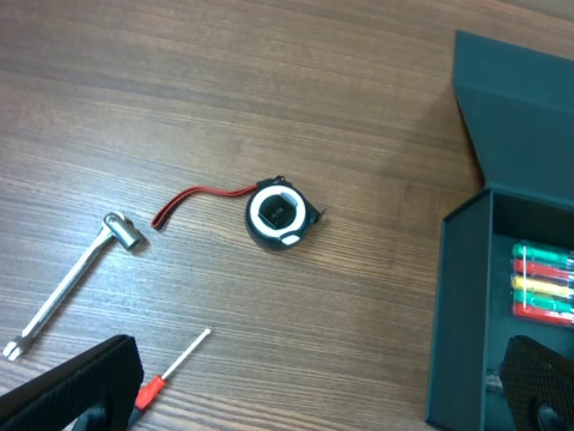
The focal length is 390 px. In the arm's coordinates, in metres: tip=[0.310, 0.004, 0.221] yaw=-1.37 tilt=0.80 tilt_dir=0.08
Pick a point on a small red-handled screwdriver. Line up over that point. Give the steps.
Small red-handled screwdriver: at (150, 390)
Going straight down, the gripper lands at: (285, 353)
Offset right in the image: about -0.101 m
Offset up in the image: about -0.028 m
Image right, in the arm's axes = (cos(yaw), sin(yaw)) = (cos(-1.37), sin(-1.37)) = (0.199, -0.980)
Image up, in the arm's axes = (-sin(yaw), cos(yaw)) = (0.980, 0.199)
Move = offset right * image right + offset up * image up = -0.101 * (0.199, -0.980) + (-0.028) * (0.980, 0.199) = (-0.048, 0.093) m
Goal = tip + move = (0.310, 0.004) + (-0.048, 0.093) = (0.262, 0.097) m
Length of the move = sqrt((-0.048)^2 + 0.093^2) = 0.105 m
Lined up before moving (within 0.02 m)? 0.105 >= 0.02, so no
